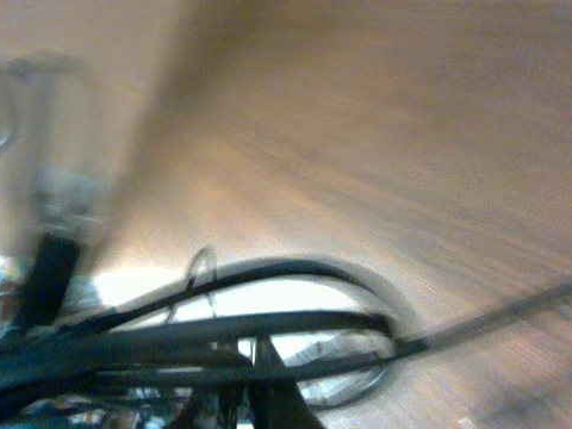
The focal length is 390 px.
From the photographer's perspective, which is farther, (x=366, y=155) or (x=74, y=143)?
(x=74, y=143)

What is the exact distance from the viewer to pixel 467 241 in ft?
0.89

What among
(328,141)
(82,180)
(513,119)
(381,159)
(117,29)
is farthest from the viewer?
(82,180)

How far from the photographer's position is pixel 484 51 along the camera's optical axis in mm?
293

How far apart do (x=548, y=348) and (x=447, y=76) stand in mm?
200

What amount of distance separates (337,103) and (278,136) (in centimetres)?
8.6

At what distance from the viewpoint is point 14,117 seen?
2.056ft

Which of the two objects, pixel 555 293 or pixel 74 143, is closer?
pixel 555 293

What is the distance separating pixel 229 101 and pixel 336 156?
247 millimetres

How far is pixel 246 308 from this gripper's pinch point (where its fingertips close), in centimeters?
33.4

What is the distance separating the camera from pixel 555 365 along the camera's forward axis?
0.726 ft

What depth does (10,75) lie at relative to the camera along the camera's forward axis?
1.967 ft

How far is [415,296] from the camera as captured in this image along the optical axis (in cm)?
28.7

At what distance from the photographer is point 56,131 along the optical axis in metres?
0.67

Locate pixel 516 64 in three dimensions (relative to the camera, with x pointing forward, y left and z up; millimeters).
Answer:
(274, -155, 101)

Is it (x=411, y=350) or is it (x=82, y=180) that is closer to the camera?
(x=411, y=350)

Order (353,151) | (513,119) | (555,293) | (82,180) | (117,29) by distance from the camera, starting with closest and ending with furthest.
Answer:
1. (555,293)
2. (513,119)
3. (353,151)
4. (117,29)
5. (82,180)

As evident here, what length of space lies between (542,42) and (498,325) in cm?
18.5

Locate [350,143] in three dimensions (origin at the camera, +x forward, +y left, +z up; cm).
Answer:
(36.6, -6.0, 6.6)

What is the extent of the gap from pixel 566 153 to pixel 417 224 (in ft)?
0.32

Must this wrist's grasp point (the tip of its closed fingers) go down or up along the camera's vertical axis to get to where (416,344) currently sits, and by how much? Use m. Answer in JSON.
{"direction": "down", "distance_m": 0.056}

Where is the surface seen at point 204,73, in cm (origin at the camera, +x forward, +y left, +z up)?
(64.1, 13.8, 23.8)

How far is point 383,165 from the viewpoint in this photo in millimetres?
334

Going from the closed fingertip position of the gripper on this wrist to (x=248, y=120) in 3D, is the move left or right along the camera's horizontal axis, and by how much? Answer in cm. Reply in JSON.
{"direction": "left", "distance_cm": 4.1}

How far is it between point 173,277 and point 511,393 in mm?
437

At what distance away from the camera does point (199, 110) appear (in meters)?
0.62

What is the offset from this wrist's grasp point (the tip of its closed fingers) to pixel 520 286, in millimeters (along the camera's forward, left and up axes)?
(147, -147, -8)
